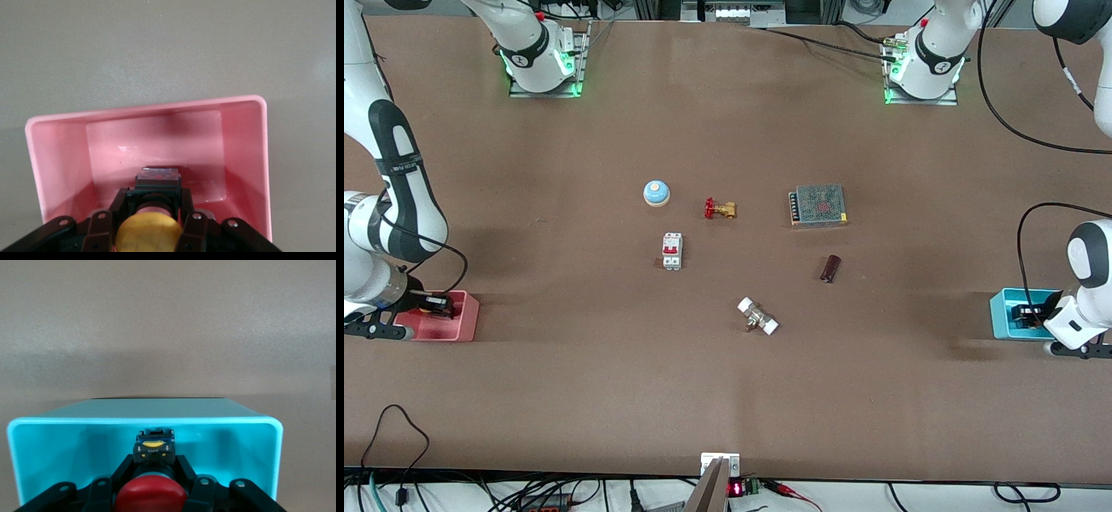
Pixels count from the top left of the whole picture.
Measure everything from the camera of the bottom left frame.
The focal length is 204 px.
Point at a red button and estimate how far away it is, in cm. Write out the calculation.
Pixel: (150, 495)
Edges: (117, 493), (186, 493)
Apparent size = 186 - 117 = 69 px
Real size ≈ 3.3 cm
Depth = focal length * real size / apparent size = 204 * 3.3 / 69 = 9.8 cm
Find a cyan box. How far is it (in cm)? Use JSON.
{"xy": [53, 441], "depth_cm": 13.2}
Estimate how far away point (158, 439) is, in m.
0.15
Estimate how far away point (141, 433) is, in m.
0.16
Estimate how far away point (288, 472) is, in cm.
18.2
